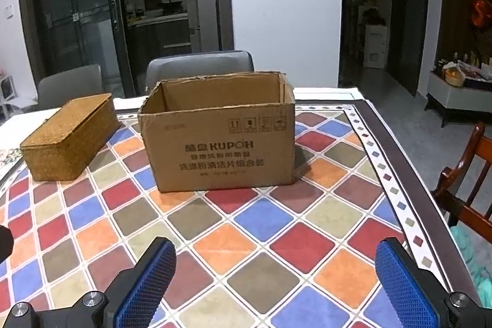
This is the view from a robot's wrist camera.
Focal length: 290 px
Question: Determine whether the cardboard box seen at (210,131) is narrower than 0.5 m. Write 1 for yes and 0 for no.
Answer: 1

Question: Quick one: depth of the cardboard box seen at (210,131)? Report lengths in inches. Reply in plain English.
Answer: From the lens, the cardboard box seen at (210,131) is about 15.7 in away.

